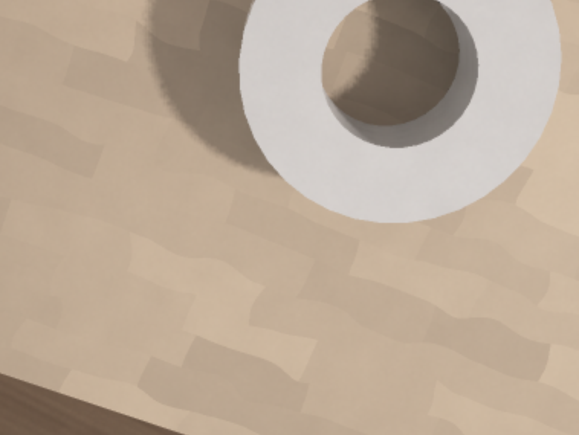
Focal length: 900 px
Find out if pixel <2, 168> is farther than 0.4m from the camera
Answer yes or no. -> no
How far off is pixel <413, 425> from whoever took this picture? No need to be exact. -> 0.23m
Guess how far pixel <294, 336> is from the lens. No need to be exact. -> 0.22m
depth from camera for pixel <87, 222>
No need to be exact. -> 0.21m
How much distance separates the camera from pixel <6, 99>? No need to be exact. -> 0.20m
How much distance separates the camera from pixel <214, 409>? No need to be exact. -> 0.23m
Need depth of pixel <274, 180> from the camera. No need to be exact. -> 0.21m
